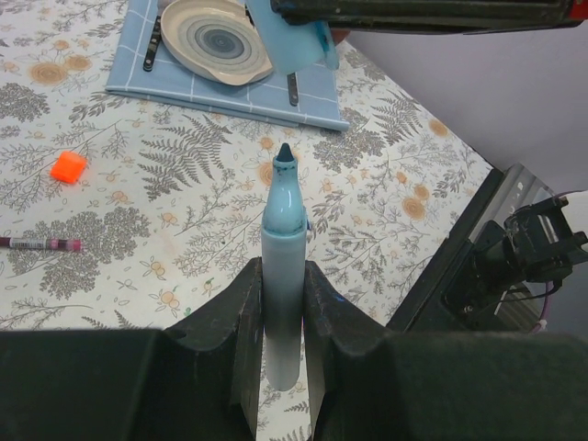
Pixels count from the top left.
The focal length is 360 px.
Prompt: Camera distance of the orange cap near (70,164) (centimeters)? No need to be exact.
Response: About 39 centimeters.

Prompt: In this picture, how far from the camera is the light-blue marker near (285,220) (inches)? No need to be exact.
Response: About 4 inches.

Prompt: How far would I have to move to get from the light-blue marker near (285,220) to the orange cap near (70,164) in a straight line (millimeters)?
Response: About 373 millimeters.

